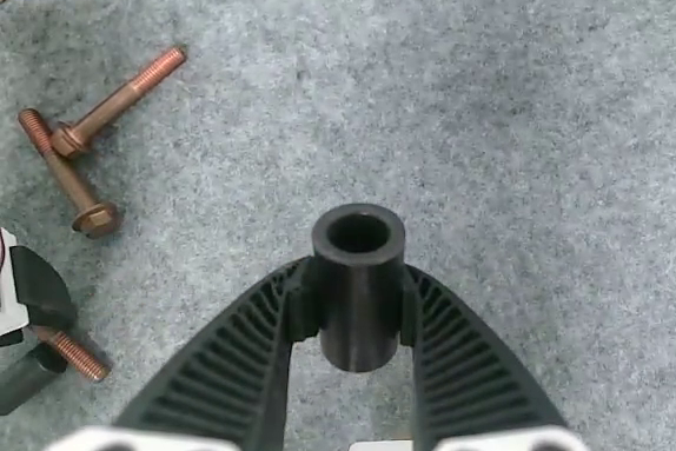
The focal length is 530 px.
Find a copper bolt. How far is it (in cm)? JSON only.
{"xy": [72, 139], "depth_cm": 25.5}
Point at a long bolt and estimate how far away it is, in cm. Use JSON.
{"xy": [72, 351], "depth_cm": 25.4}
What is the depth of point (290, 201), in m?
0.263
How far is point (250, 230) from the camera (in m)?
0.263
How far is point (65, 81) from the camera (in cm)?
27.3
